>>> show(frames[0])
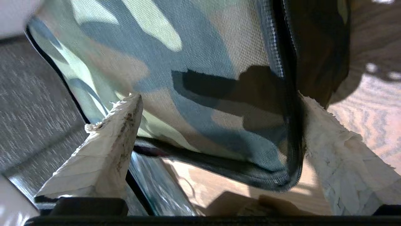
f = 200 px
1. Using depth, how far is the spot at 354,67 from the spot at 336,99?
Approx. 4.5 centimeters.
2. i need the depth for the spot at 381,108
Approx. 23.8 centimeters.
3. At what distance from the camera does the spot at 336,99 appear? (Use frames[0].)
Approx. 26.3 centimeters.
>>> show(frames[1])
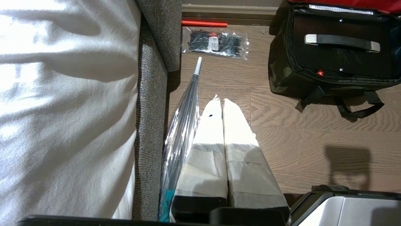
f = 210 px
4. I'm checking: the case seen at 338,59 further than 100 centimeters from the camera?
No.
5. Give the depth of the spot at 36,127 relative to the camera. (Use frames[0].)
Approx. 50.2 centimeters.
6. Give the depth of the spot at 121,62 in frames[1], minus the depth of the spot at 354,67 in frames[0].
5.1 centimeters.
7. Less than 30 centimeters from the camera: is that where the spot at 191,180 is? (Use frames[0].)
No.
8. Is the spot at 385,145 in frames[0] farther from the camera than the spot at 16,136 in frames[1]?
Yes.
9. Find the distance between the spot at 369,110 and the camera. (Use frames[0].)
Approx. 24.7 centimeters.
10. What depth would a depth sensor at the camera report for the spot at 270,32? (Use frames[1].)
Approx. 77.0 centimeters.
